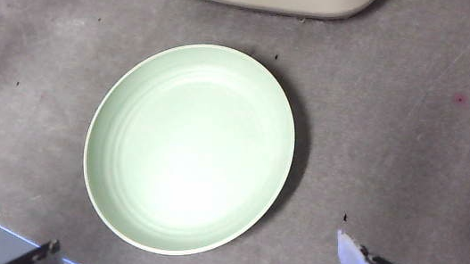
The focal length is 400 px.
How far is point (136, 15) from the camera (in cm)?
44.6
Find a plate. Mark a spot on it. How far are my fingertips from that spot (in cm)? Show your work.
Where the fingertips would meet: at (204, 251), depth ≈ 13.4 cm
Plate: at (191, 139), depth ≈ 38.0 cm
Forward = object depth - fingertip depth = 38.0 - 13.4 = 24.6 cm
Right of the fingertips ≈ -1.3 cm
Down from the fingertips ≈ -5.8 cm
Distance = sqrt(forward^2 + right^2 + down^2) = sqrt(24.6^2 + (-1.3)^2 + (-5.8)^2) = 25.3 cm
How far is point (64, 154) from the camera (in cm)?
42.1
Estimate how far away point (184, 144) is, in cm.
38.1
